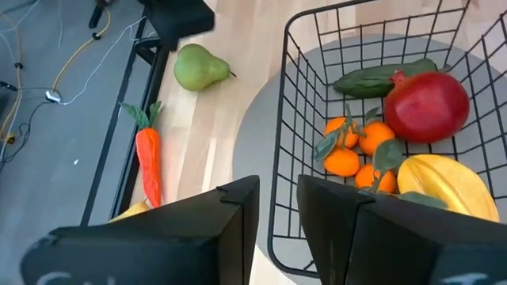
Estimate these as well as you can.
Which side of the frame, right or left, is free of the yellow mango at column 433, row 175? Answer: left
Suppose someone mistakenly exchanged the positions of the yellow mango and the green pear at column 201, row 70. Would the green pear end up on the right or left of the yellow mango from this camera's view? Answer: right
After exchanging the positions of the green pear and the yellow mango, would the camera see the yellow mango as the more distant of the two? Answer: yes
From the camera's view, does putting your hand on the right side of the cucumber and pushing move the cucumber toward the green pear? Answer: yes
Of the left or right border of the picture, which does the orange carrot sit nearer to? Answer: left
For an arm entering from the right edge of the camera's view, which of the cucumber or the orange carrot is first in line? Answer: the cucumber
